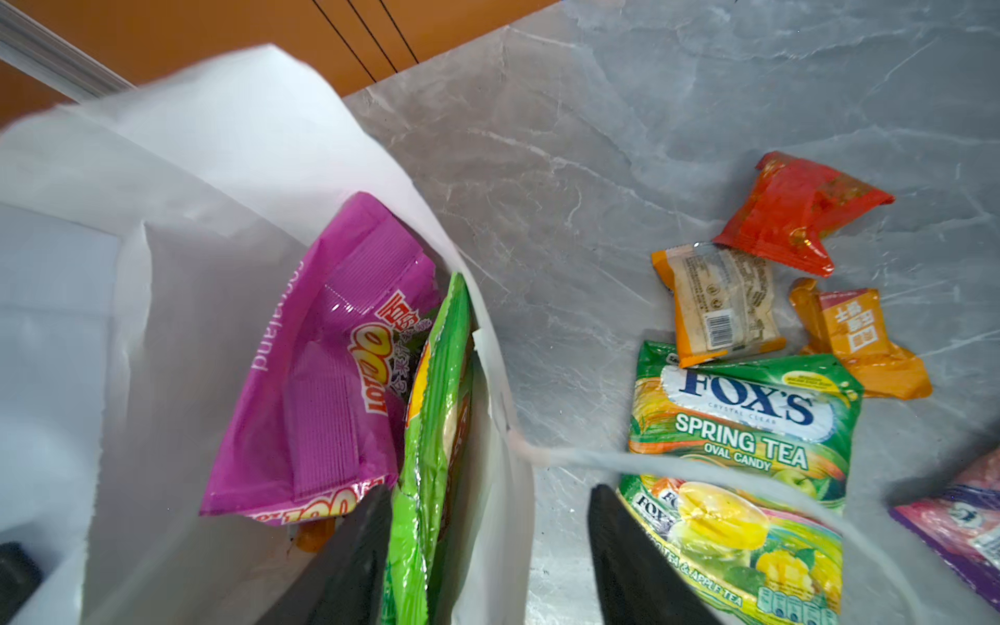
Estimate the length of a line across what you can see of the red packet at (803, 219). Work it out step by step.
Actual size ≈ 7.5 cm
Endpoints: (789, 265), (821, 164)
Apparent size = √((821 − 789)² + (265 − 164)²) = 106 px
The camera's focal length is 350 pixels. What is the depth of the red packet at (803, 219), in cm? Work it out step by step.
Depth = focal length × actual size / apparent size = 350 × 7.5 / 106 = 24.8 cm
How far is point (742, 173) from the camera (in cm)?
29.3
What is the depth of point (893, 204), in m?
0.252
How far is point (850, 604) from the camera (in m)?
0.214
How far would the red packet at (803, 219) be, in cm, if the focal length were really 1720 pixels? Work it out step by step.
Depth = focal length × actual size / apparent size = 1720 × 7.5 / 106 = 121.7 cm
